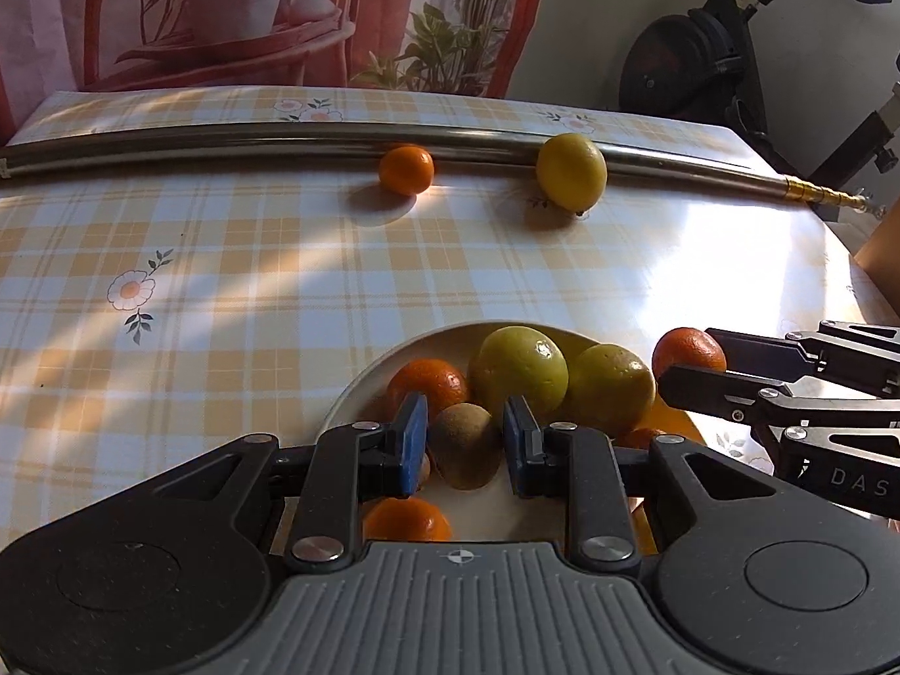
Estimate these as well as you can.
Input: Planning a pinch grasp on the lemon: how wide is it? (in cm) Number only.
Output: 5.9
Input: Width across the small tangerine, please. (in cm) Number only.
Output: 3.9
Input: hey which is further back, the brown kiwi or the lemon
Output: lemon
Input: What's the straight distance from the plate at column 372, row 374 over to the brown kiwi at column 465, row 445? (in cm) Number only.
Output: 8.7
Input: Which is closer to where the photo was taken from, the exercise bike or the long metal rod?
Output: long metal rod
